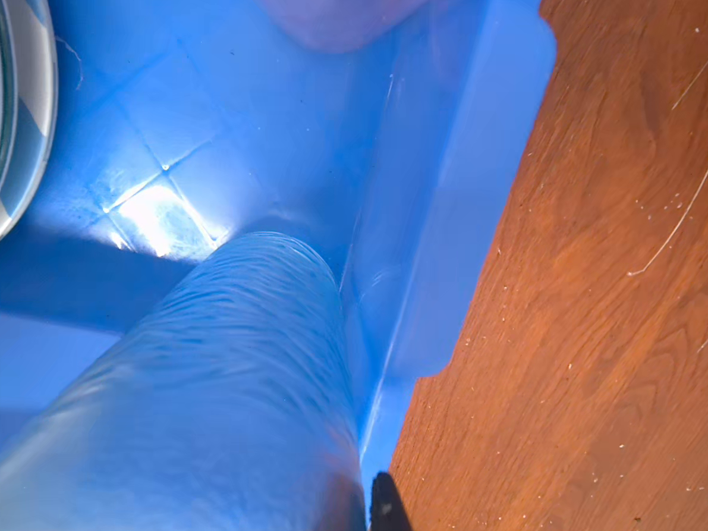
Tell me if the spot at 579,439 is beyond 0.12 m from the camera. yep
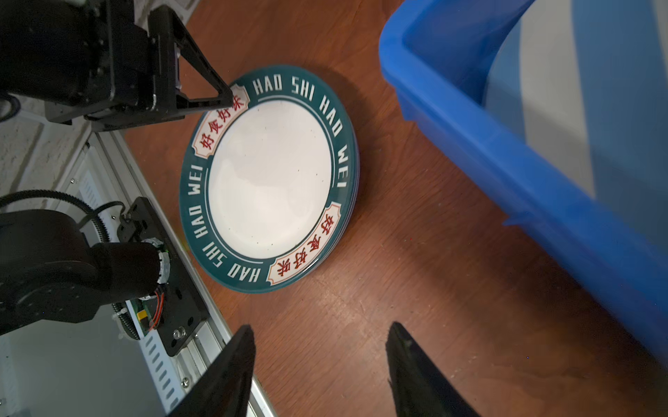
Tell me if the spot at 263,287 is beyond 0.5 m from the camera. nope
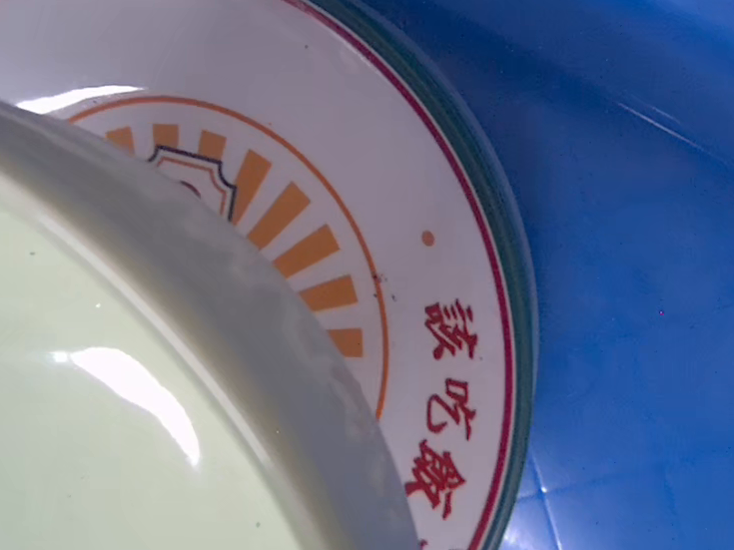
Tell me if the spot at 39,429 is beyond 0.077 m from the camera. yep
